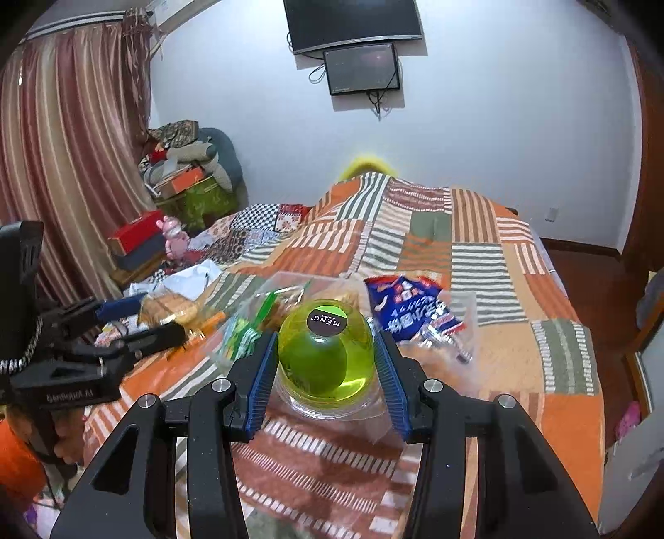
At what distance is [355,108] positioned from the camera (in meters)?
1.241

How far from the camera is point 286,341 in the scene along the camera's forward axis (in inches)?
4.22

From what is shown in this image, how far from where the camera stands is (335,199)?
804 mm

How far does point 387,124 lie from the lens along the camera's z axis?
1.247 m

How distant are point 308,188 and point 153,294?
1.571m

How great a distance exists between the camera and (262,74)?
1220mm

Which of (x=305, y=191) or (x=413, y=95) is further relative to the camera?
(x=305, y=191)

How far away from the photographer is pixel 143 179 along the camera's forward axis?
1447 mm

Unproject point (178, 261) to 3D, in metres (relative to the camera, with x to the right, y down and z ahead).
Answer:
(-0.637, -0.063, 0.995)

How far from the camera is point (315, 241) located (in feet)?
1.924

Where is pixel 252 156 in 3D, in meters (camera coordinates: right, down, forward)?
(-0.501, -0.821, 1.599)

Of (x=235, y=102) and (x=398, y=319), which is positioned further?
(x=235, y=102)

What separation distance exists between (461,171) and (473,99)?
1.510 ft

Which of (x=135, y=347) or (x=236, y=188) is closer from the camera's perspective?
(x=135, y=347)

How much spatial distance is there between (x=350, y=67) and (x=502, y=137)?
935 millimetres

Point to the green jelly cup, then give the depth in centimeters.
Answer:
[324, 356], 9.9 centimeters

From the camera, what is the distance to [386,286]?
237 mm

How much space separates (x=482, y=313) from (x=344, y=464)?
288 mm
